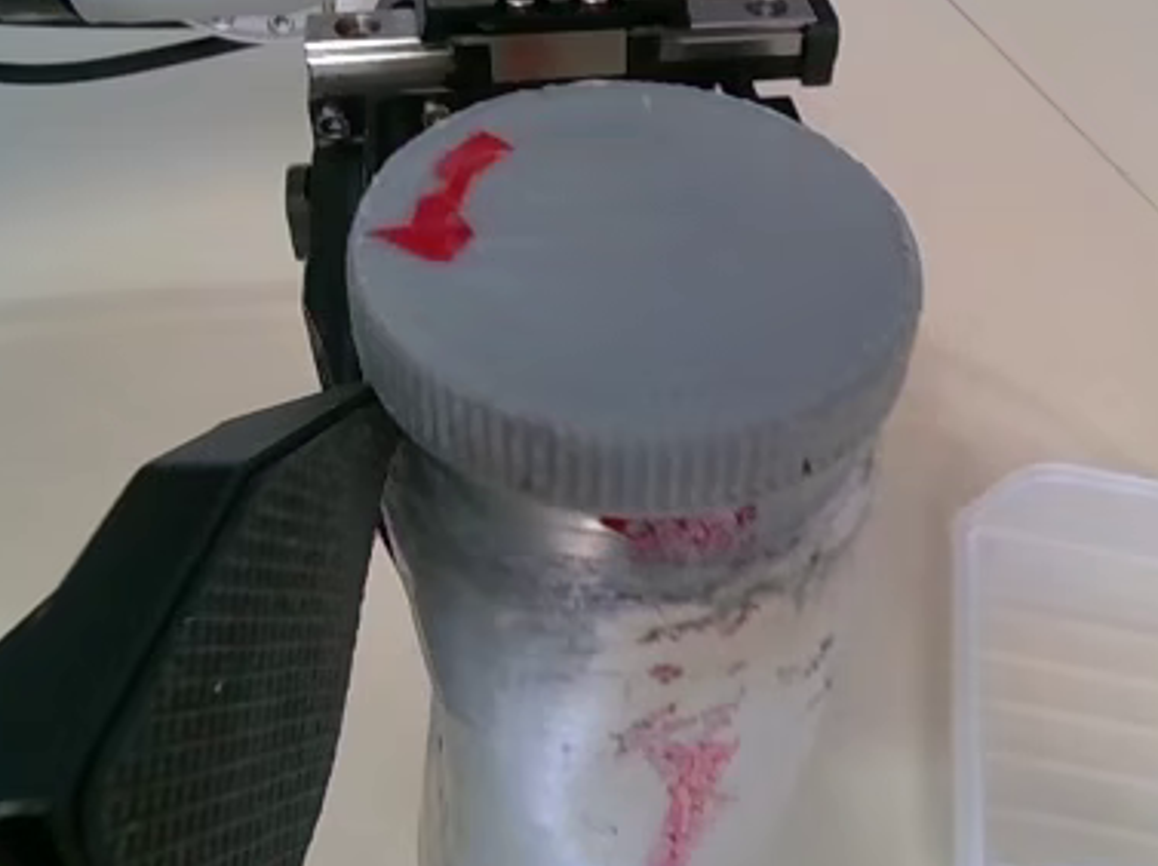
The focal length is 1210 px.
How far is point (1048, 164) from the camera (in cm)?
47.3
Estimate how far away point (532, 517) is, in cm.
9.3
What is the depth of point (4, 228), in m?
0.370
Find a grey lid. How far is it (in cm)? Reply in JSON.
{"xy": [640, 296], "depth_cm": 9.5}
